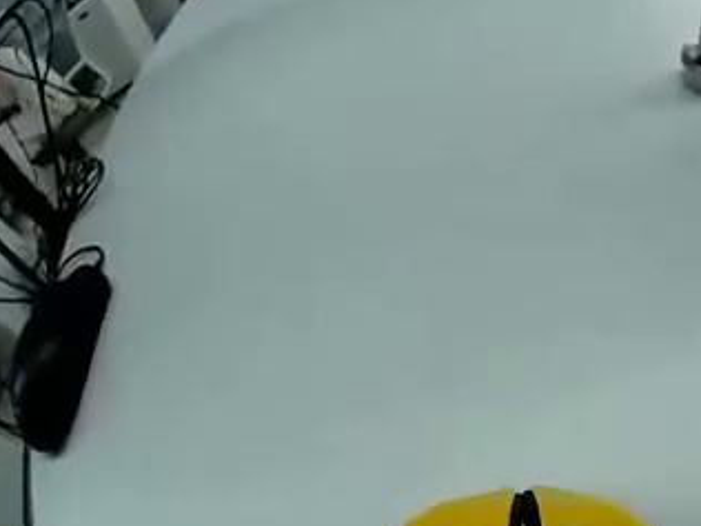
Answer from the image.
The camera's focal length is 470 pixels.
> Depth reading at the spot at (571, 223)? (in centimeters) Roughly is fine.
17 centimetres
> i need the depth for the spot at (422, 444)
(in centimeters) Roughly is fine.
15 centimetres
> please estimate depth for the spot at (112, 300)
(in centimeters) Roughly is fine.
27 centimetres
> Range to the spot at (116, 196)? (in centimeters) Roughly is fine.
34 centimetres
